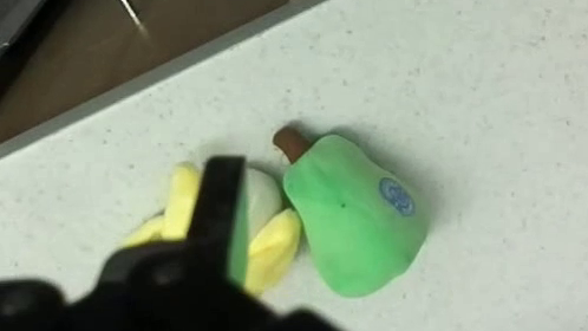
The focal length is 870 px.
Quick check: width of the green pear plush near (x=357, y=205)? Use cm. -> ~5.6 centimetres
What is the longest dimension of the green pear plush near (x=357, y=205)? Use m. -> ~0.083 metres
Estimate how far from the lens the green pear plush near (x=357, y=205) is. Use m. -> ~0.447 metres
